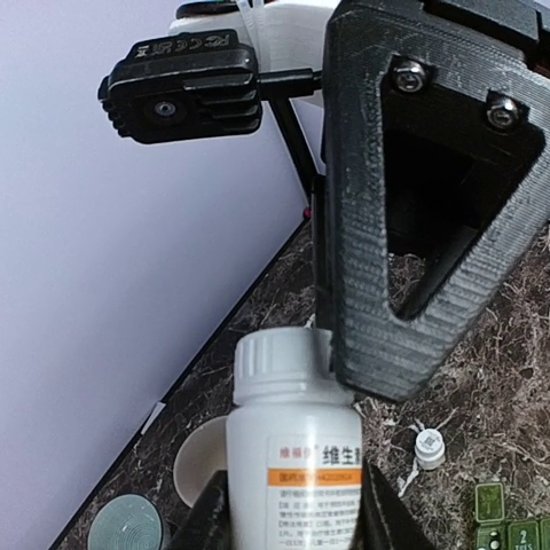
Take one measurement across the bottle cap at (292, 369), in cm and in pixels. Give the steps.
Physical span ≈ 1.4 cm
Endpoints: (292, 328), (293, 392)
Apparent span = sqrt((293 - 292)^2 + (392 - 328)^2) = 64 px
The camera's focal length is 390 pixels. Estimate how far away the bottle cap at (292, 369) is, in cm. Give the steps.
Distance = focal length * physical span / apparent span = 390 * 1.4 / 64 = 8.5 cm
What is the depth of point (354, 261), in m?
0.070
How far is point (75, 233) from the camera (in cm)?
46.5
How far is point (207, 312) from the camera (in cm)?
66.1
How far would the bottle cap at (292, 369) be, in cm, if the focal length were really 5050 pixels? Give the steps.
Distance = focal length * physical span / apparent span = 5050 * 1.4 / 64 = 110.5 cm
